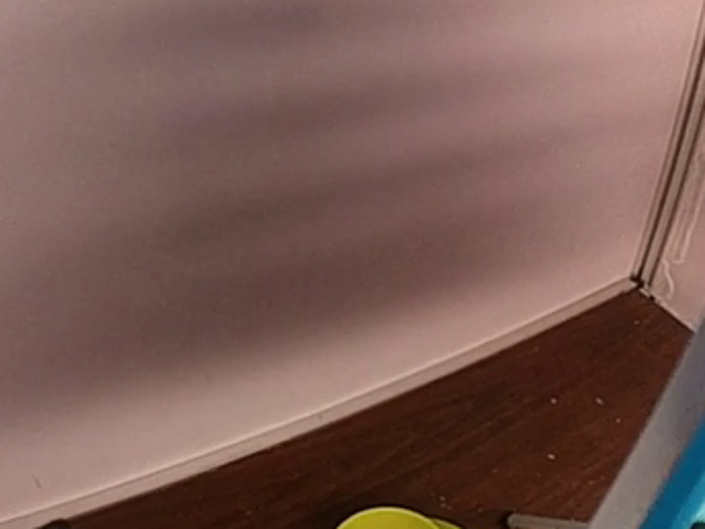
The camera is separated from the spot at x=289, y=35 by 52.0 cm.
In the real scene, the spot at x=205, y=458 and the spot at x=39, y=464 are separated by 18.0 cm, point to point.
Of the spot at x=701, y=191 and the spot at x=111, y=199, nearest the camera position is the spot at x=111, y=199.
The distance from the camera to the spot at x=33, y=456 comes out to 61.1 cm.
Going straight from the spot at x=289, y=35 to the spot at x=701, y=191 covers 67.0 cm.
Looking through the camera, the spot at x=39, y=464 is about 62.1 cm away.
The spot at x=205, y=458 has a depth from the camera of 71.9 cm.
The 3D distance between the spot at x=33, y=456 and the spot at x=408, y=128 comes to 48.2 cm.
